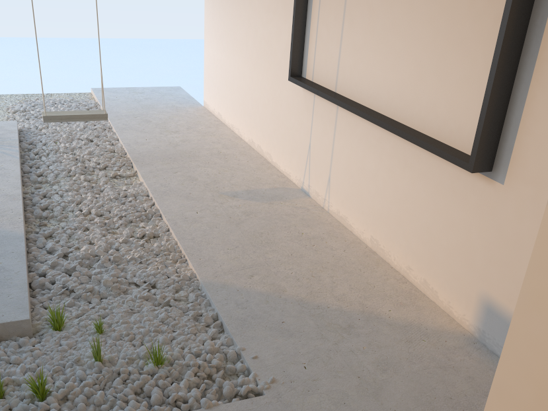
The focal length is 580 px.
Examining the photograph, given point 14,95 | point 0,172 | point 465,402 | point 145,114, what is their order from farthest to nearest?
point 14,95 > point 145,114 > point 0,172 > point 465,402

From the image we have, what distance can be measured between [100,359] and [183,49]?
13422 millimetres

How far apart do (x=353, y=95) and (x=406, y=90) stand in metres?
0.54

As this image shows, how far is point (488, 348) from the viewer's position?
103 inches

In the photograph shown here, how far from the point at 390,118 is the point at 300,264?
0.92 metres

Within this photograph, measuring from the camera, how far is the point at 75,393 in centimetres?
213

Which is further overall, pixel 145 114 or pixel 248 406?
pixel 145 114

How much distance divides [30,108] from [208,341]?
15.0 feet

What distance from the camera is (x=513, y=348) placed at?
1346mm

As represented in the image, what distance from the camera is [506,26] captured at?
7.45 ft

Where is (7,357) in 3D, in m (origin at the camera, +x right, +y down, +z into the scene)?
(-1.10, 0.62, 2.34)

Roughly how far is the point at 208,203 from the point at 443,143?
5.71 feet

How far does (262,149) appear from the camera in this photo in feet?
16.4

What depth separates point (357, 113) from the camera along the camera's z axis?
332 cm

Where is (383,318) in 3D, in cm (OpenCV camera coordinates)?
(53, 54, 278)

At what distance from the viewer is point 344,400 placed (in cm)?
221

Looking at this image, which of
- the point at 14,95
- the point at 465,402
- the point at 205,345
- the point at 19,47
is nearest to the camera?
the point at 465,402

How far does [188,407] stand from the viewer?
6.97 ft

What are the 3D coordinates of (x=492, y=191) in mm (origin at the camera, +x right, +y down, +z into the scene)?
(933, -59, 2532)

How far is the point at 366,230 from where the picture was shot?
352 cm

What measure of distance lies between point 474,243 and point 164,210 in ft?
6.58

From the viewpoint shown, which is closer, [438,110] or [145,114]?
[438,110]

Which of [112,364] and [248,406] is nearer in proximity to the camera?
[248,406]
